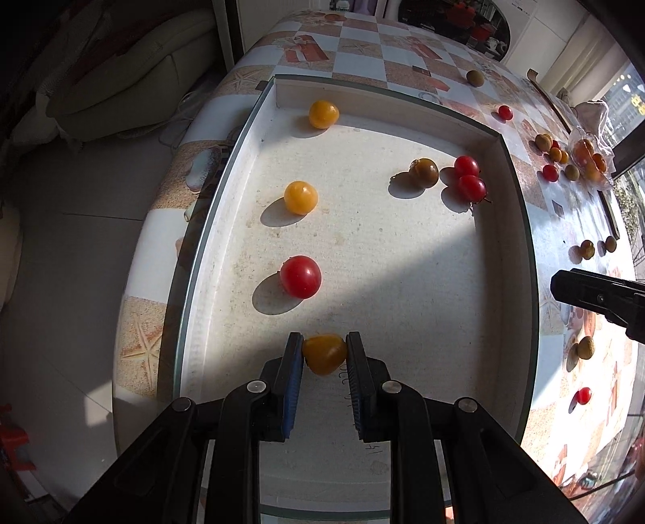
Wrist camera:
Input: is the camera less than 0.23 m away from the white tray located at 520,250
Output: Yep
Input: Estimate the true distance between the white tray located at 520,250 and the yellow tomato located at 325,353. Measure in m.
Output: ~0.155 m
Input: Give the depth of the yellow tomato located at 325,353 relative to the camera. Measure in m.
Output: ~0.111 m
